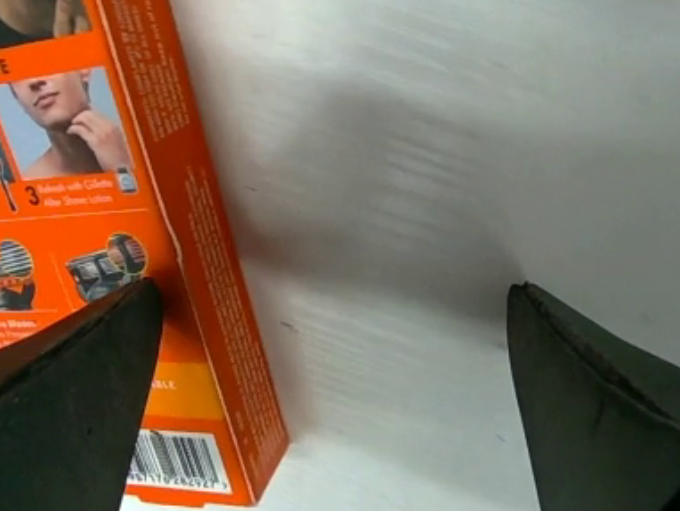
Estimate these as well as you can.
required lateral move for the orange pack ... left
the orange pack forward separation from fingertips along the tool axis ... 21 millimeters
